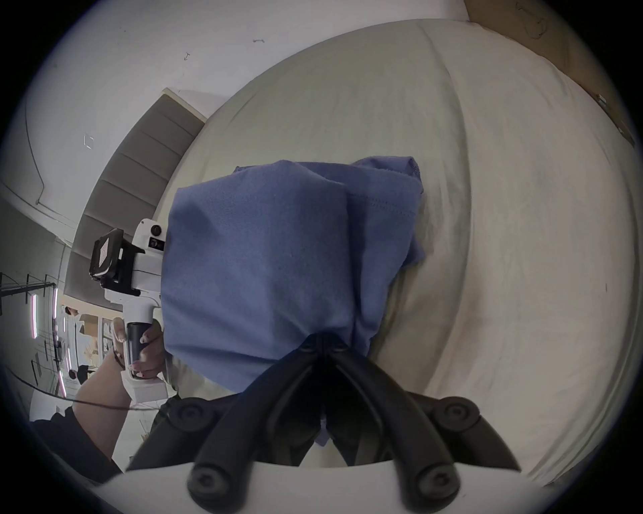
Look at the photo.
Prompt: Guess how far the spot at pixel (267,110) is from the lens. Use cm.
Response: 27.5 cm

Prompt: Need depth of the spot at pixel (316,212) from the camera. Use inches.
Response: 3.7 in

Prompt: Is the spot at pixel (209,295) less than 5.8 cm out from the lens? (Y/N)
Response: N

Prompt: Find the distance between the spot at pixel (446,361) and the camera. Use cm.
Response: 7.1 cm

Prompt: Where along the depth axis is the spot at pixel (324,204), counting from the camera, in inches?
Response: 3.8 in

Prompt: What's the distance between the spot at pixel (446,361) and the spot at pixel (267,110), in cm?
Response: 41.6 cm

